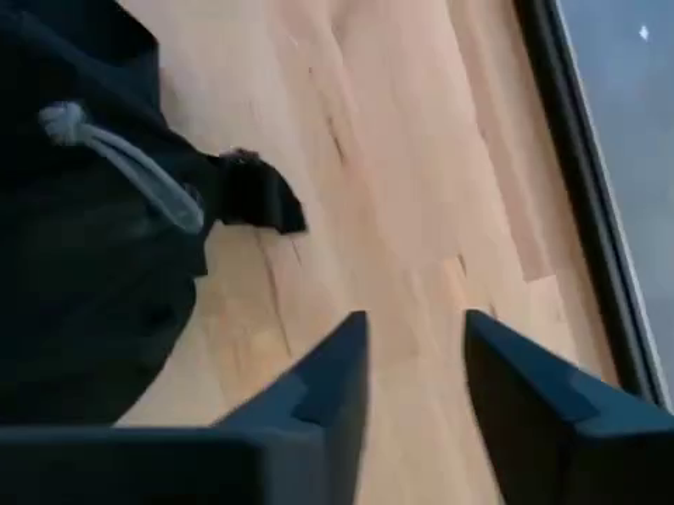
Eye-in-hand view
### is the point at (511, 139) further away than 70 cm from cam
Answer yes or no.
no

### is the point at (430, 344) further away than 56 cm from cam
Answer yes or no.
no

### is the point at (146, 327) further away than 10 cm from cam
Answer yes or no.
yes

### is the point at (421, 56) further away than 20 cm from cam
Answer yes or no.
yes

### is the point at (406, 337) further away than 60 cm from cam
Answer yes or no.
no

